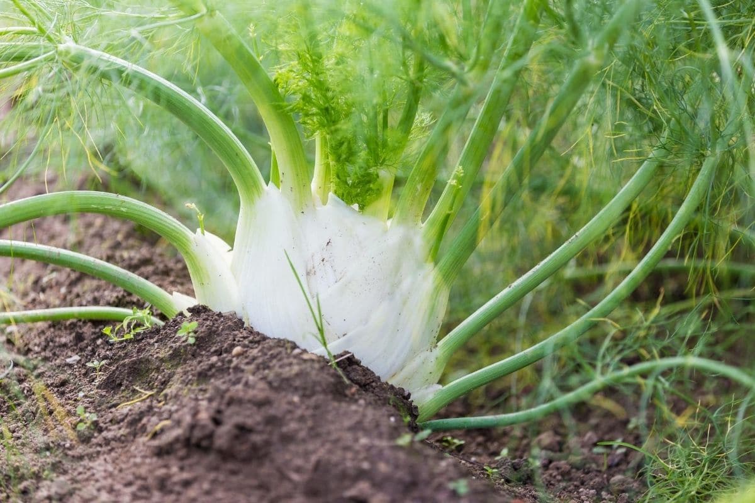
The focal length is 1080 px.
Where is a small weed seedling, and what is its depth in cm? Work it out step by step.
Location: (316, 321)
Opposite edges: (284, 250), (346, 383)
Apparent size = √((346 - 284)² + (383 - 250)²) = 147 px
Actual size ≈ 5.9 cm
Distance from the camera = focal length · actual size / apparent size = 1080 · 5.9 / 147 = 43.3 cm
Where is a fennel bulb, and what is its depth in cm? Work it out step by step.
Location: (336, 278)
Opposite edges: (197, 231), (438, 328)
Apparent size = √((438 - 197)² + (328 - 231)²) = 260 px
Actual size ≈ 11.1 cm
Distance from the camera = focal length · actual size / apparent size = 1080 · 11.1 / 260 = 46.1 cm
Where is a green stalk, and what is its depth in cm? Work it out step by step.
Location: (596, 311)
Opposite edges: (419, 420), (727, 139)
Apparent size = √((727 - 419)² + (420 - 139)²) = 417 px
Actual size ≈ 17.7 cm
Distance from the camera = focal length · actual size / apparent size = 1080 · 17.7 / 417 = 45.8 cm
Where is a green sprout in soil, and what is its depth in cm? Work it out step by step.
Location: (129, 326)
Opposite edges: (107, 337), (151, 314)
Apparent size = √((151 - 107)² + (337 - 314)²) = 50 px
Actual size ≈ 2.2 cm
Distance from the camera = focal length · actual size / apparent size = 1080 · 2.2 / 50 = 47.5 cm
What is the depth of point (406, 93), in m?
0.460
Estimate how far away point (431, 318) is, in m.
0.469
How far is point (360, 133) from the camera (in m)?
0.448
